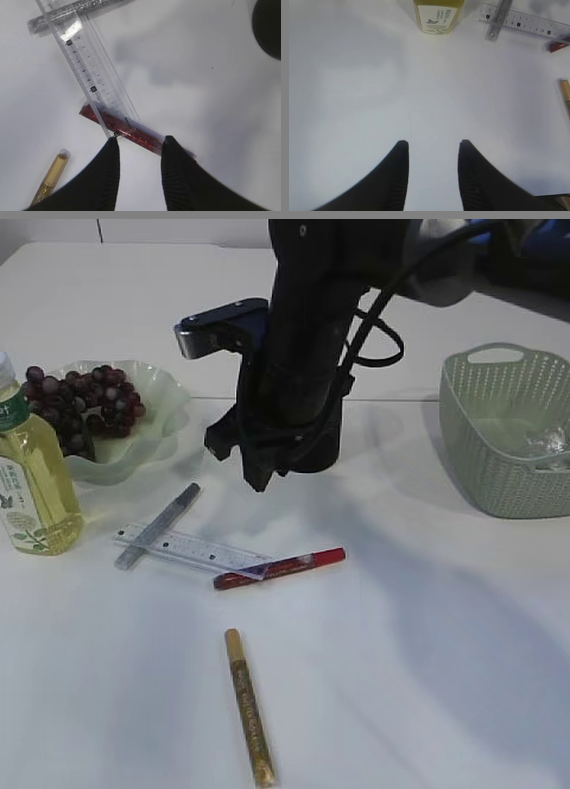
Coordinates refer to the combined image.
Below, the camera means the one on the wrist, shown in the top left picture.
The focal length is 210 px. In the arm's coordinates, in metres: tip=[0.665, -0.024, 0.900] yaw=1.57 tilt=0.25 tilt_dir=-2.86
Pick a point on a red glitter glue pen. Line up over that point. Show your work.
Red glitter glue pen: pixel (131, 132)
Going straight down, the gripper lands at: (144, 103)
Gap right in the picture ≈ -0.013 m
Gap up in the picture ≈ -0.028 m
Picture right, in the arm's axes = (cos(yaw), sin(yaw)) = (cos(1.57), sin(1.57)) = (0.001, 1.000)
Picture up, in the arm's axes = (-sin(yaw), cos(yaw)) = (-1.000, 0.001)
Move = gap right × picture right + gap up × picture up = -0.013 × (0.001, 1.000) + (-0.028) × (-1.000, 0.001) = (0.028, -0.013) m
Target = tip + move = (0.665, -0.024) + (0.028, -0.013) = (0.693, -0.037) m
Distance to move = √(0.028² + (-0.013)²) = 0.031 m
Lined up to begin with (within 0.02 m)? 0.031 ≥ 0.02, so no
